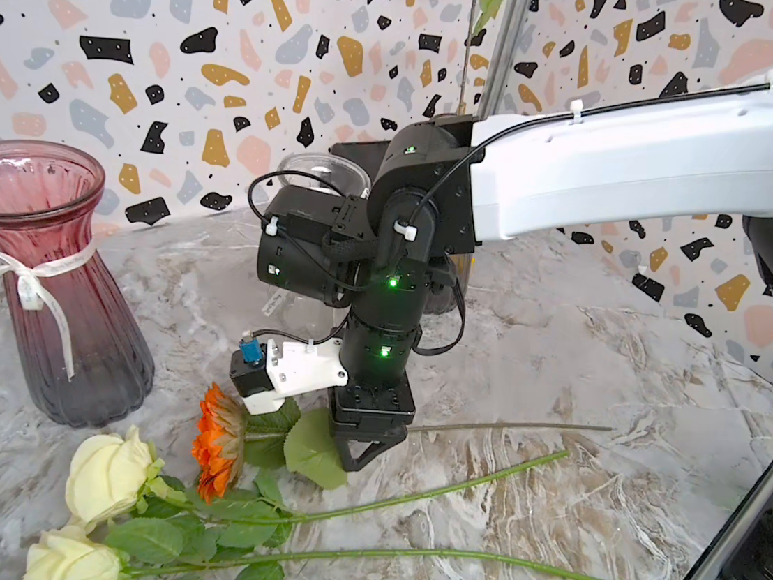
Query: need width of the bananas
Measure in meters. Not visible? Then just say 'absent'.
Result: absent
